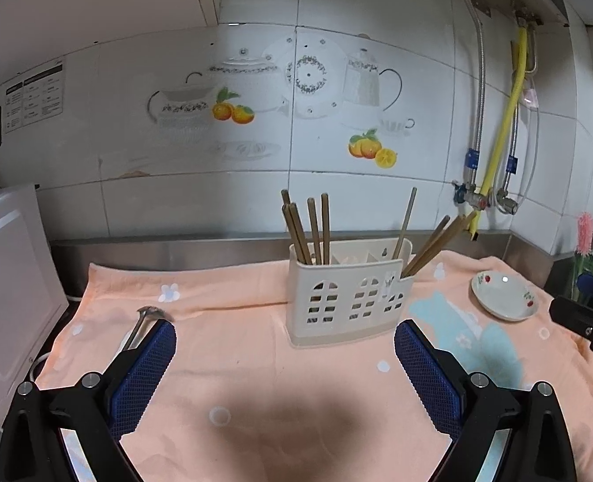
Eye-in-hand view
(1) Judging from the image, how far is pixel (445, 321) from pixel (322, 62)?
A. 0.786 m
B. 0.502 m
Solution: B.
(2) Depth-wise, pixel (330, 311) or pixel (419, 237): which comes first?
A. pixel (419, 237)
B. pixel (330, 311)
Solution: B.
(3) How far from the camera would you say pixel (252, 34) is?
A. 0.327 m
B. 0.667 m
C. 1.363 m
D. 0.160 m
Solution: A.
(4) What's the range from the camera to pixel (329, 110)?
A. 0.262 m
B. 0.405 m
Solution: B.
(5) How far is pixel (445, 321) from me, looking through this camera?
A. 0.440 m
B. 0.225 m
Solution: A.
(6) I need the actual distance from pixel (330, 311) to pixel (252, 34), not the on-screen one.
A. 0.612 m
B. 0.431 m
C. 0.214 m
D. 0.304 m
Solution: B.
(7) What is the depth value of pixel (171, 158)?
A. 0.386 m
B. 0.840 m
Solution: A.
